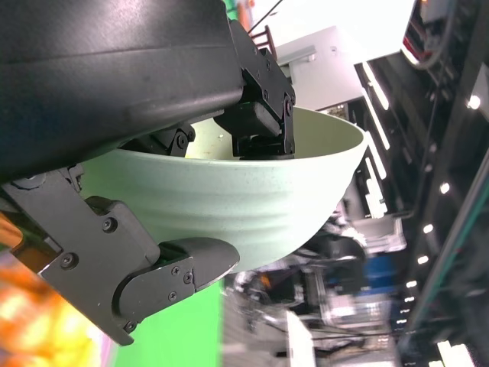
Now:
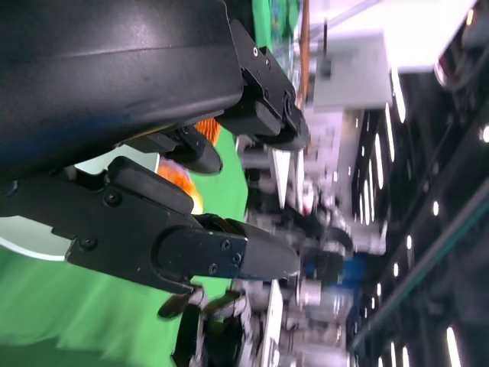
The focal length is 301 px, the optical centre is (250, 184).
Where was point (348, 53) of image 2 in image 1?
[303, 54]
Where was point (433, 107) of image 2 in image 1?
[413, 87]
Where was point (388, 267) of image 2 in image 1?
[413, 259]
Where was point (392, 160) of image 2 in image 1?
[387, 150]
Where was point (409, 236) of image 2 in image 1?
[426, 221]
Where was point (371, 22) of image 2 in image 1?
[322, 18]
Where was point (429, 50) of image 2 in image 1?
[390, 31]
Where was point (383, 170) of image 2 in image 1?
[382, 162]
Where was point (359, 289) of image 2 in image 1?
[392, 288]
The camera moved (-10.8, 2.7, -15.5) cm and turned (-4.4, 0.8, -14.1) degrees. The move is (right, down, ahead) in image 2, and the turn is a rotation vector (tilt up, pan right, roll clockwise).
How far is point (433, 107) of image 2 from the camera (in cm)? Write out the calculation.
In image 1: (413, 87)
Lens distortion: small
With the camera's turn undone = (413, 87) rotated by (4.4, -0.8, 14.1) degrees = (433, 105)
Shift in y = 105 - 107 = -2 px, too small to triangulate
Estimated depth: about 496.2 cm
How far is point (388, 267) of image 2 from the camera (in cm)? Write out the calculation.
In image 1: (413, 259)
Lens distortion: small
With the camera's turn undone = (413, 259) rotated by (4.4, -0.8, 14.1) degrees = (385, 270)
Shift in x = 385 - 388 = -3 px, too small to triangulate
Estimated depth: about 585.9 cm
